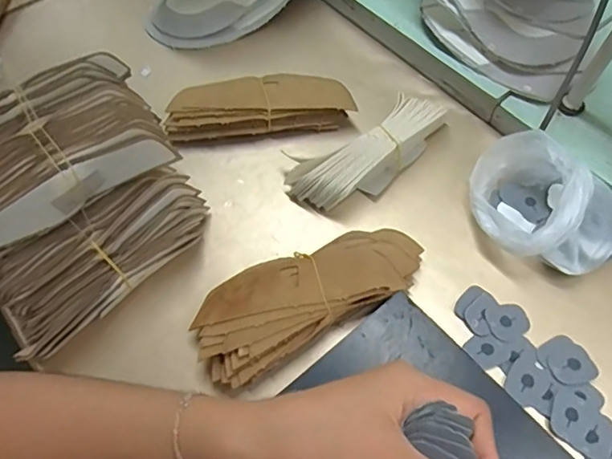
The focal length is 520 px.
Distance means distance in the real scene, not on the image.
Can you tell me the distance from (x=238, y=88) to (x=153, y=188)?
166 mm

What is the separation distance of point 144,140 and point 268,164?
146 mm

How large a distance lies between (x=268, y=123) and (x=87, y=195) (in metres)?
0.210

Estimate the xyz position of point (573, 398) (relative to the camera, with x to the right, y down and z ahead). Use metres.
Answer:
(0.229, 0.144, 0.443)

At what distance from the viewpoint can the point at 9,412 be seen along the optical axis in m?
0.284

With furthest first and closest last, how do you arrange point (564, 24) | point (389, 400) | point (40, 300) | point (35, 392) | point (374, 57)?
point (374, 57), point (564, 24), point (40, 300), point (35, 392), point (389, 400)

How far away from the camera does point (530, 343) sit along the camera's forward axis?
46.9 centimetres

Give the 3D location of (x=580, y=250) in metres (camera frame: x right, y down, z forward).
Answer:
(0.255, 0.020, 0.482)

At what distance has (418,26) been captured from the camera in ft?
2.083

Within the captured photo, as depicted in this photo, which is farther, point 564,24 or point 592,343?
point 564,24

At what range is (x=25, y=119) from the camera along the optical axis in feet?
1.553

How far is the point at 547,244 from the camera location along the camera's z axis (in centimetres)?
47.1

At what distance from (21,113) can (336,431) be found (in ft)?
1.360

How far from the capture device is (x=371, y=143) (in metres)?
0.523

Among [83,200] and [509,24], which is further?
[509,24]

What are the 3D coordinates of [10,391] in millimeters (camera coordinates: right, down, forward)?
(-168, 92, 296)

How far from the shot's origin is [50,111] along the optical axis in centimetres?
48.0

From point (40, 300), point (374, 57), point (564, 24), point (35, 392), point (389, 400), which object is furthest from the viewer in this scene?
point (374, 57)

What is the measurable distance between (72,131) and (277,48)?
306 mm

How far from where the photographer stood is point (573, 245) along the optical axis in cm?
48.2

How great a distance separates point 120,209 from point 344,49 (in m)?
0.350

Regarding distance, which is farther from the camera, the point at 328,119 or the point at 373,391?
the point at 328,119

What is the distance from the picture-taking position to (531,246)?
0.472 meters
